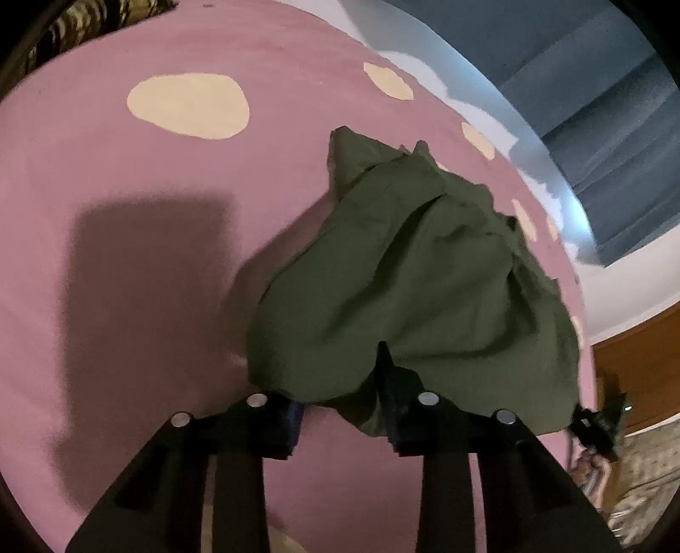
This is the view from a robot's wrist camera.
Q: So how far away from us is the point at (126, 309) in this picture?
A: 73 millimeters.
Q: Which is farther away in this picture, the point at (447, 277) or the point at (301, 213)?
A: The point at (447, 277).
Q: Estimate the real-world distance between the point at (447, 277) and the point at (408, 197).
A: 64 millimeters.
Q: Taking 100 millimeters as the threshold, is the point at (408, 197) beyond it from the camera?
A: Yes.
